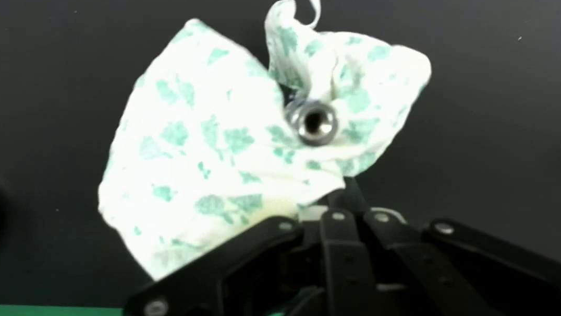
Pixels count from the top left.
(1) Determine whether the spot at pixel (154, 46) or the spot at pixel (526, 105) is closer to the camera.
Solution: spot at pixel (154, 46)
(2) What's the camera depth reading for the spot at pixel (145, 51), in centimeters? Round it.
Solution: 29
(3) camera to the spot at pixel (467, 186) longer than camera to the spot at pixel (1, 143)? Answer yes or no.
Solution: yes
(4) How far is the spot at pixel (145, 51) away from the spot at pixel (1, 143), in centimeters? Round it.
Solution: 15
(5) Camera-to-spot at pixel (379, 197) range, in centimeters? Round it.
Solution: 37
